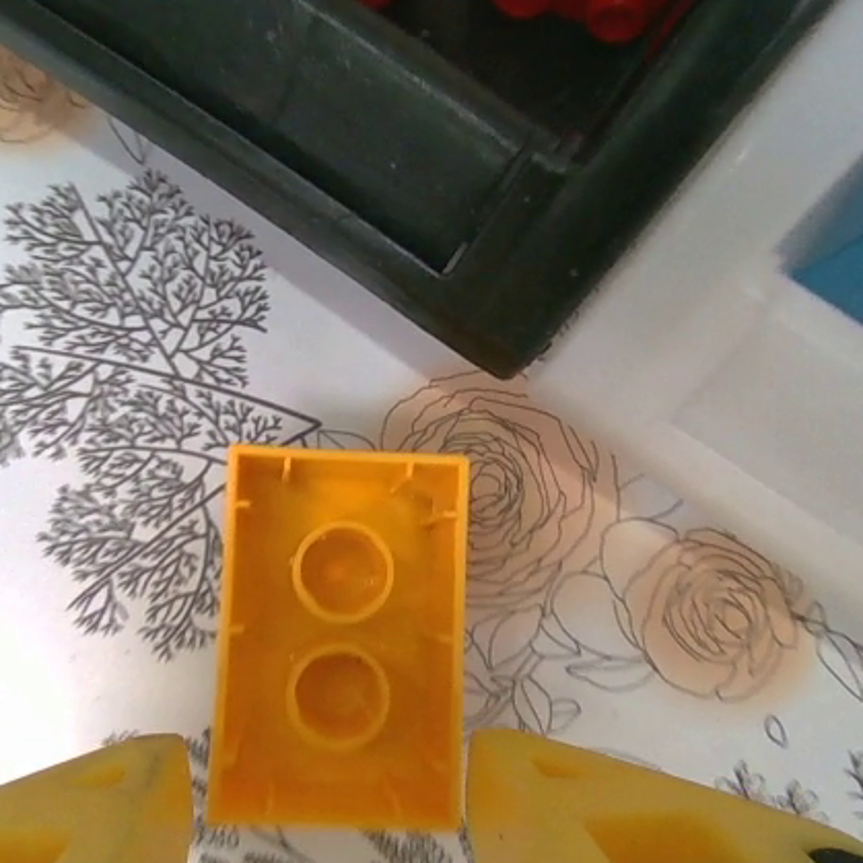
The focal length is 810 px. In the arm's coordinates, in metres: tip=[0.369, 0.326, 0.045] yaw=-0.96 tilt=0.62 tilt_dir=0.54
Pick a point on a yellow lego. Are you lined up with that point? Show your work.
Yellow lego: at (344, 542)
Spot straight below the gripper: (327, 761)
Gap right in the image ~ 0.003 m
Gap up in the image ~ 0.027 m
Image right, in the arm's axes = (cos(yaw), sin(yaw)) = (cos(-0.96), sin(-0.96)) = (0.574, -0.819)
Image up, in the arm's axes = (-sin(yaw), cos(yaw)) = (0.819, 0.574)
Move = gap right * image right + gap up * image up = 0.003 * (0.574, -0.819) + 0.027 * (0.819, 0.574) = (0.024, 0.013) m
Target = tip + move = (0.369, 0.326) + (0.024, 0.013) = (0.393, 0.339) m
Distance to move = sqrt(0.024**2 + 0.013**2) = 0.027 m
Lined up (within 0.02 m)? 0.027 >= 0.02, so no
